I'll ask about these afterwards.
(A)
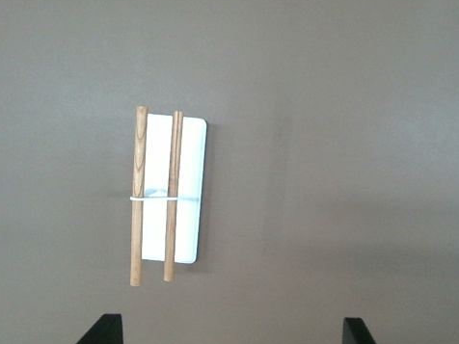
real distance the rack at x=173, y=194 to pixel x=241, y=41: 11 inches
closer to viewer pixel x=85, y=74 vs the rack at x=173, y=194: The rack at x=173, y=194
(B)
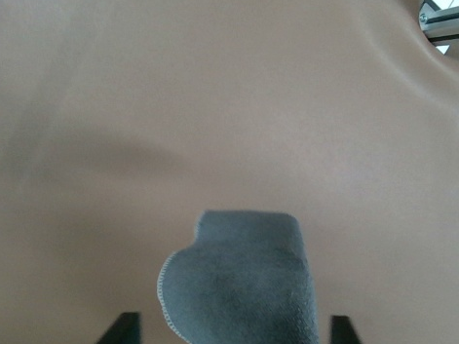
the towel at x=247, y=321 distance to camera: 7 inches
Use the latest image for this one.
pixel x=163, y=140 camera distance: 22 inches
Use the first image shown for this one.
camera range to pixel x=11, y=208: 26 inches
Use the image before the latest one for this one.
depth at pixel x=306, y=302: 24 inches
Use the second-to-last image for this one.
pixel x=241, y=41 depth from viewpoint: 24 inches
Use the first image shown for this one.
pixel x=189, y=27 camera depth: 24 inches
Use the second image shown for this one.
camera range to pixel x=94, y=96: 21 inches
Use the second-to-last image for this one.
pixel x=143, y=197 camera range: 20 inches
